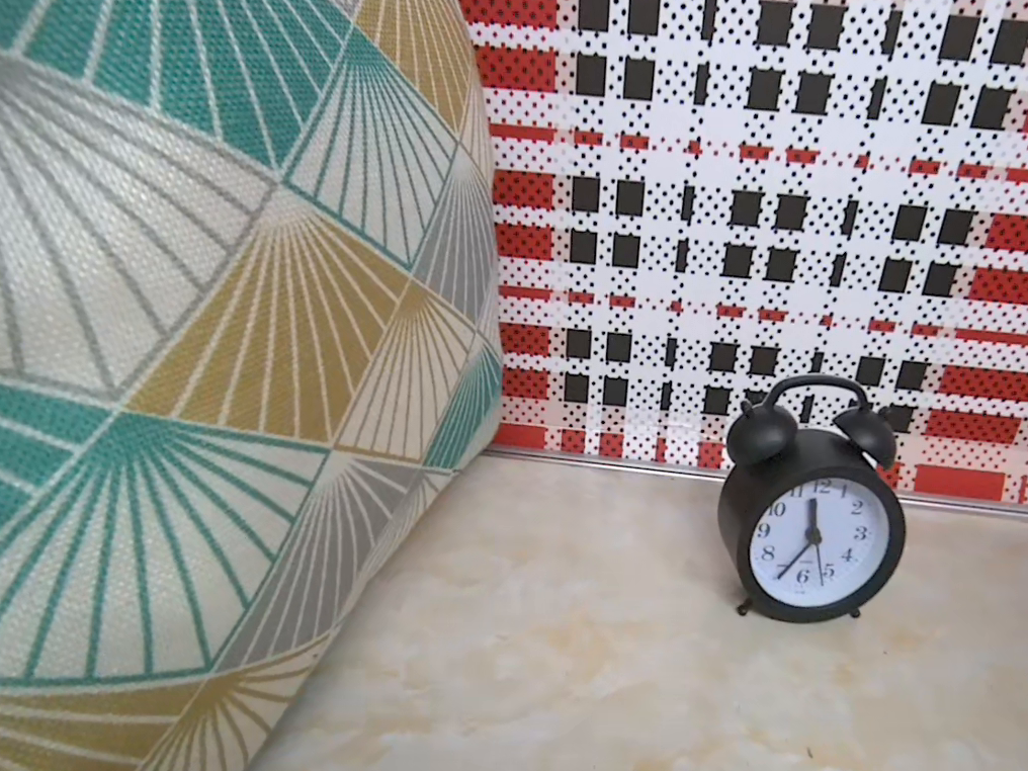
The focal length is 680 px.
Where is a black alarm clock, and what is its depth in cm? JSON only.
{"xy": [810, 515], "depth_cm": 34.0}
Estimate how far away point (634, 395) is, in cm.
53.3
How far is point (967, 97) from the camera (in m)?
0.424
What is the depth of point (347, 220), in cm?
23.0
